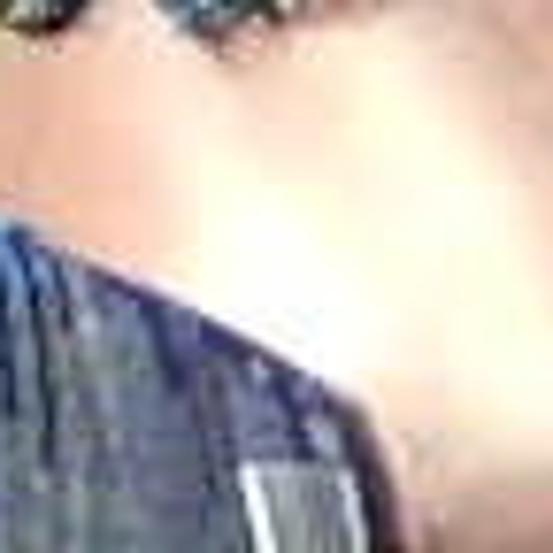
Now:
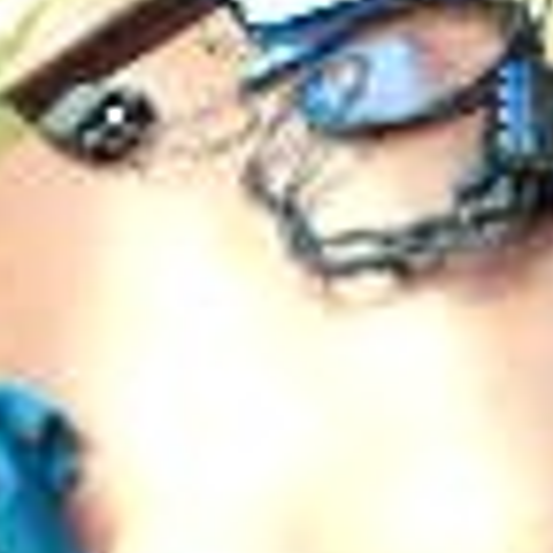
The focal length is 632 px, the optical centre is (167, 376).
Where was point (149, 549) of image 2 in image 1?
hidden
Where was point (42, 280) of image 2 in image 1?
[15, 139]
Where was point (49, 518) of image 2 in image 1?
hidden
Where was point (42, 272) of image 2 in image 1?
[15, 133]
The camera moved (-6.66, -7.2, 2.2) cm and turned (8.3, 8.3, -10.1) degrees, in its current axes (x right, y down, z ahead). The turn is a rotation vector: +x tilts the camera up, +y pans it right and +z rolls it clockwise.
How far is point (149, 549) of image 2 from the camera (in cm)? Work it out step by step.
Same point in image 1: hidden, so can't triangulate
Estimated depth ~ 27.6 cm
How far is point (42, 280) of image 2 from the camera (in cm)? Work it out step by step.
Same point in image 1: (15, 139)
Lens distortion: too large to triangulate
Estimated depth ~ 43.3 cm
